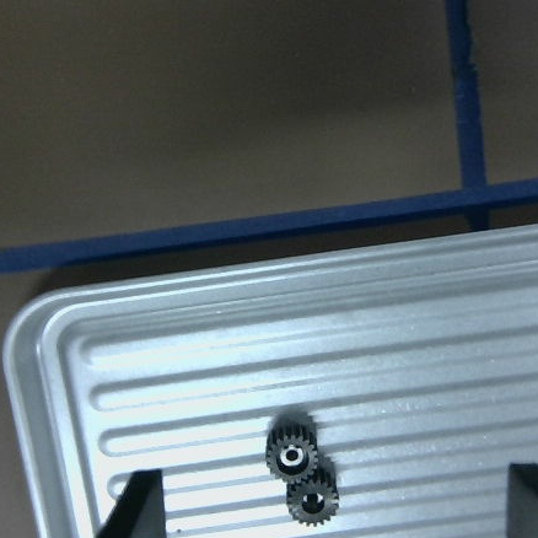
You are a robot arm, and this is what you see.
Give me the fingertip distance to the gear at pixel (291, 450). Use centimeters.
7.8 cm
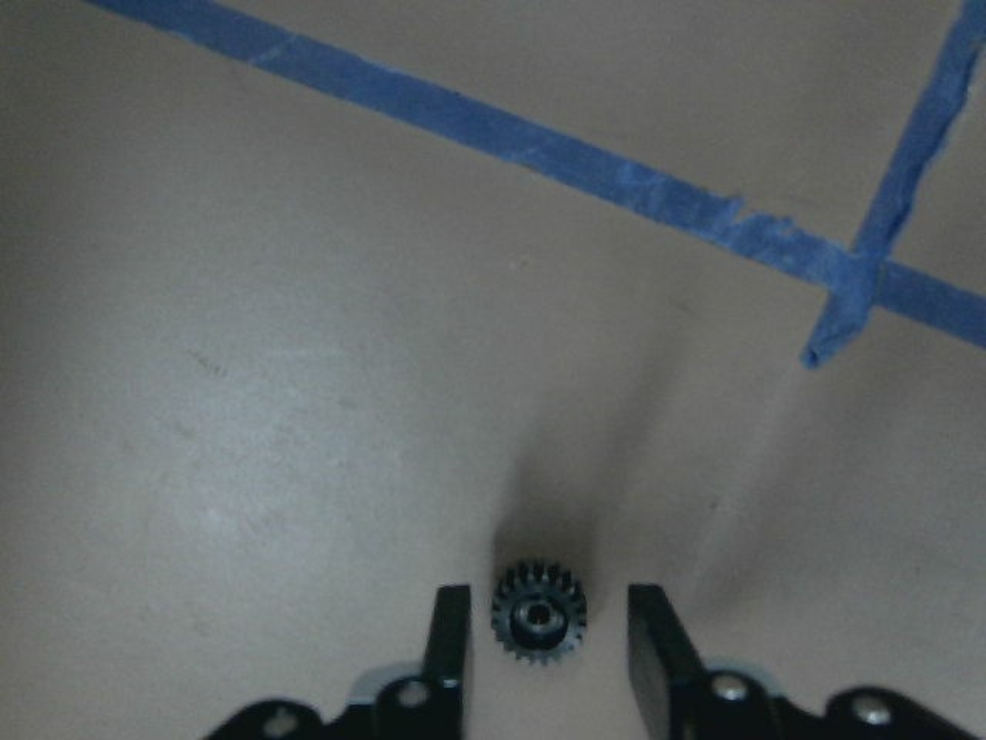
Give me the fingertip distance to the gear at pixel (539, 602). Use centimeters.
0.7 cm
